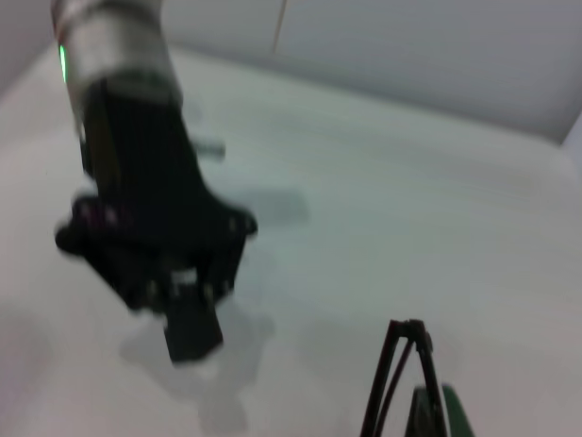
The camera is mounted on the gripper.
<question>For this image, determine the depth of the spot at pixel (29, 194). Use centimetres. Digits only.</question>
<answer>42.2</answer>
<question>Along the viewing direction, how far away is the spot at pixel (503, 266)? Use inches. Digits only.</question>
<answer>20.3</answer>
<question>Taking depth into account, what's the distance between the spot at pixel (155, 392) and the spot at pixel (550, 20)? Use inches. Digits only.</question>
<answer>22.9</answer>
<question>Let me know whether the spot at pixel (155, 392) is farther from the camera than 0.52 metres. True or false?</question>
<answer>False.</answer>
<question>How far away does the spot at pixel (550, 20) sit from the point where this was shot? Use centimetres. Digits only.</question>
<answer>64.5</answer>
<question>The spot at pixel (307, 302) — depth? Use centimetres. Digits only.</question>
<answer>41.2</answer>
